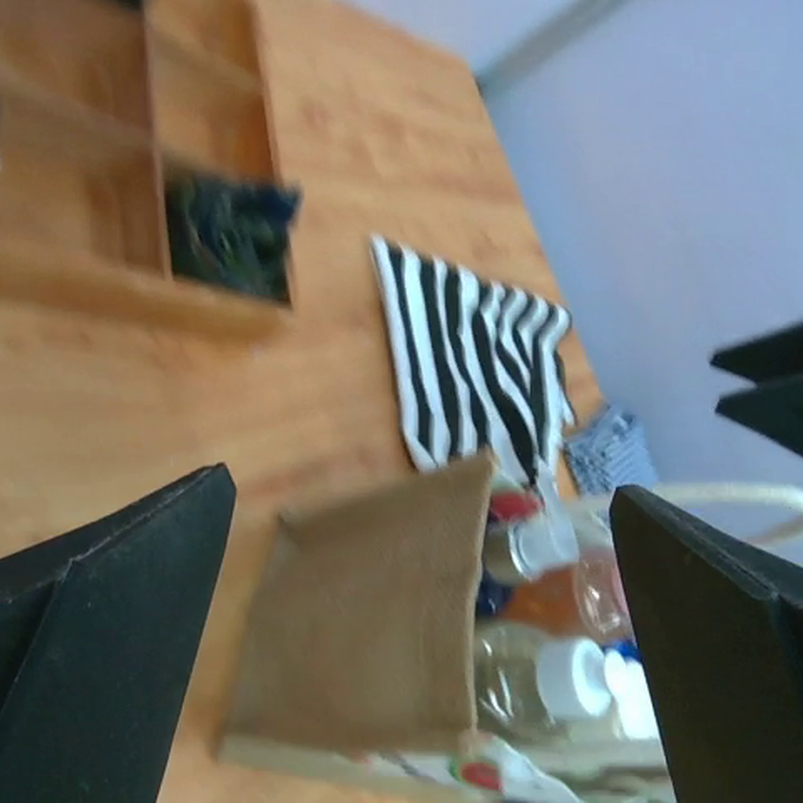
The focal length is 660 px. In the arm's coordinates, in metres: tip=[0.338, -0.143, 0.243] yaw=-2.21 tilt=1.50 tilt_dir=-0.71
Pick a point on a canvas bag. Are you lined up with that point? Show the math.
Canvas bag: pixel (362, 619)
Going straight down, the gripper lands at: (55, 647)
Error right in the picture ≈ 0.101 m
Error up in the picture ≈ 0.019 m
Picture right, in the arm's axes = (cos(yaw), sin(yaw)) = (cos(-2.21), sin(-2.21)) = (-0.597, -0.803)
Picture up, in the arm's axes = (-sin(yaw), cos(yaw)) = (0.803, -0.597)
Move = error right × picture right + error up × picture up = 0.101 × (-0.597, -0.803) + 0.019 × (0.803, -0.597) = (-0.045, -0.092) m
New position = tip + move = (0.338, -0.143) + (-0.045, -0.092) = (0.293, -0.235) m
Distance to move = √((-0.045)² + (-0.092)²) = 0.102 m
Lined up (within 0.02 m)? 0.102 ≥ 0.02, so no
